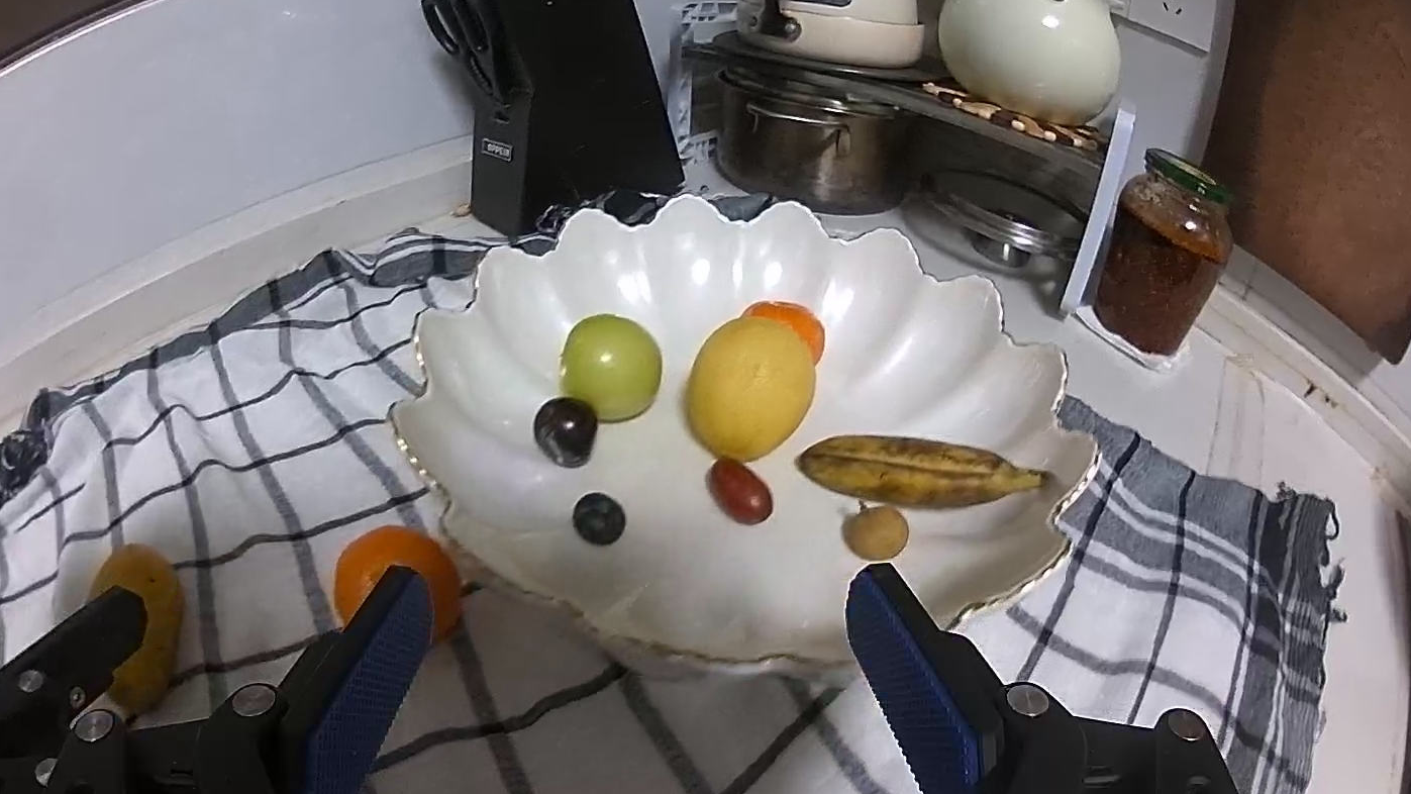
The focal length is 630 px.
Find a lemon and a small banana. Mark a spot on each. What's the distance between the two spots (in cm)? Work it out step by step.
Lemon: pixel (749, 392), depth ≈ 25.0 cm
Small banana: pixel (884, 470), depth ≈ 23.8 cm
Offset in the image plane ≈ 6.3 cm
Depth offset = 25.0 - 23.8 = 1.2 cm
Straight-line distance = √(offset in the image plane² + depth offset²) = √(6.3² + 1.2²) = 6.4 cm
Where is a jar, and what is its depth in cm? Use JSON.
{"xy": [1160, 227], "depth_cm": 31.2}
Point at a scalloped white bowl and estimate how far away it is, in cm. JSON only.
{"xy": [693, 588], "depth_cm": 22.8}
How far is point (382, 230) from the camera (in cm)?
47.5
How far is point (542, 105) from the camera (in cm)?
39.9
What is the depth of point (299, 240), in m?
0.430
